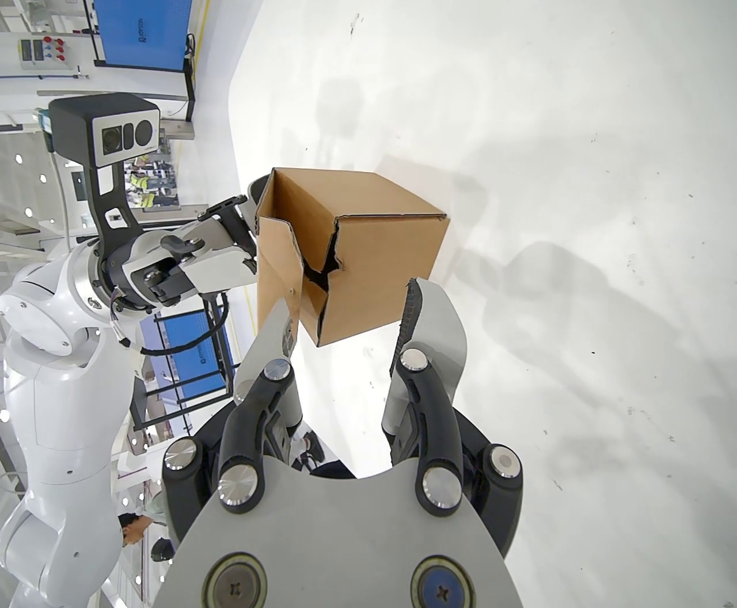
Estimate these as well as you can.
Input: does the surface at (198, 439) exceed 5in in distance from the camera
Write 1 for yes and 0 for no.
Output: 0
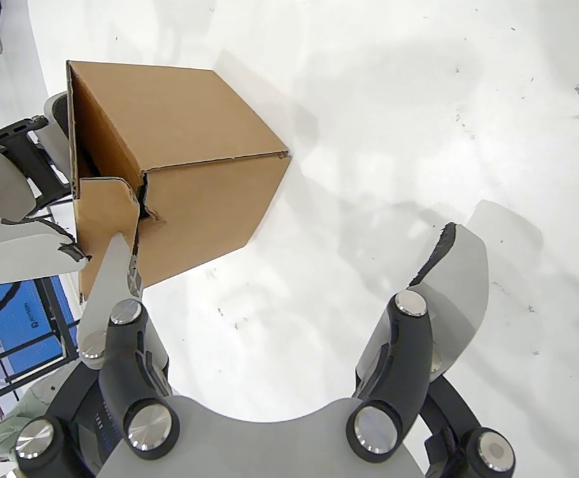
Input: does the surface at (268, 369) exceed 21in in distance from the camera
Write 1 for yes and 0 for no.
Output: 0
